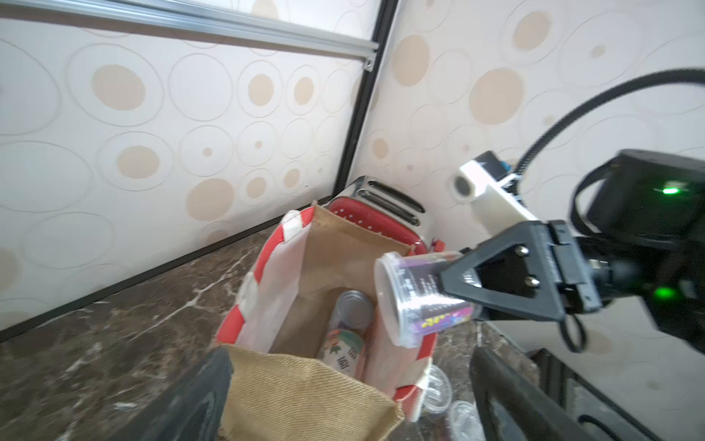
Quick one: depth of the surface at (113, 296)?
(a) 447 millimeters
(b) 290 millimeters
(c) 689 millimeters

a

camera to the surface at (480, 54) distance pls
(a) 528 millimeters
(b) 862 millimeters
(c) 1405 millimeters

a

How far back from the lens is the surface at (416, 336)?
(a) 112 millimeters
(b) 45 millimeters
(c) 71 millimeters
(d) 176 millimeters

d

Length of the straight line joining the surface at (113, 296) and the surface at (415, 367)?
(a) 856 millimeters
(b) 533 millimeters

b

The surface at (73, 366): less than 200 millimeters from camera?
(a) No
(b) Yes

a

